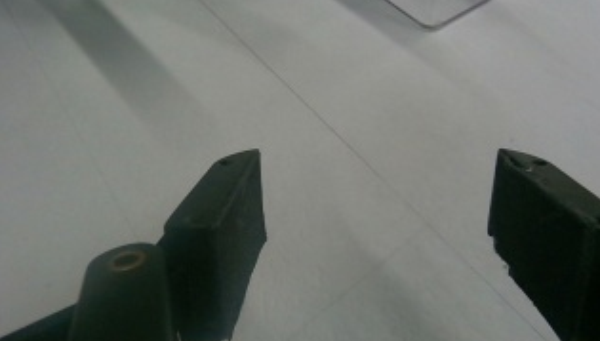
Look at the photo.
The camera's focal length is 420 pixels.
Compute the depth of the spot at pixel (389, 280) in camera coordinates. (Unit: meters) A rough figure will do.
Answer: Close to 0.15m.
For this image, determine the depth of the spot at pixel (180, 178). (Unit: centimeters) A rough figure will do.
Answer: Roughly 18cm.
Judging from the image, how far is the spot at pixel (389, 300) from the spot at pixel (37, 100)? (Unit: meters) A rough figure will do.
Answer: 0.19m or so.
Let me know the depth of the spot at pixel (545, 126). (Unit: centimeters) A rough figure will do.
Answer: Around 18cm.
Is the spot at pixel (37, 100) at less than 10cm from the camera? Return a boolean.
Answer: false
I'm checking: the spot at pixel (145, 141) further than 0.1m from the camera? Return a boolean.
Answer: true
